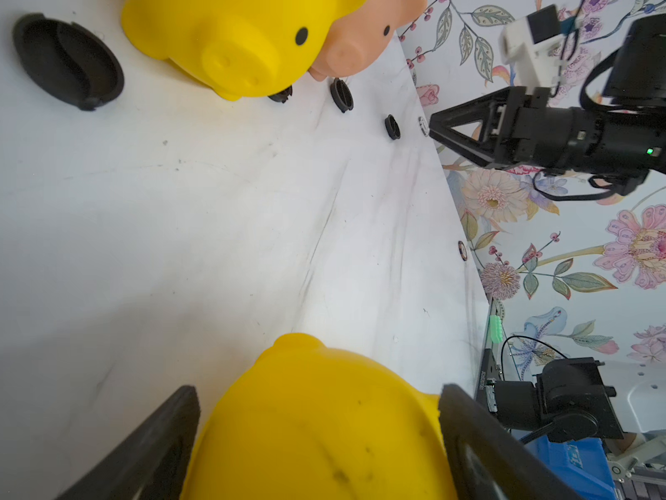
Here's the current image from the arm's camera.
In camera coordinates, the point at (264, 314) has a depth of 6.5 in.
The point at (421, 110) sits 23.5 in from the camera.
Between the point at (90, 343) and the point at (396, 117), the one more in the foreground is the point at (90, 343).
Compared with the point at (105, 263), the point at (414, 211) is farther from the lens by 12.2 in.
distance from the point at (90, 343) to the point at (105, 263) is roughly 1.2 in
As far as I can tell, the point at (377, 321) is 10.4 in from the camera.
Measured point to point, the point at (396, 117) and the point at (421, 110) are 7.1 in apart.
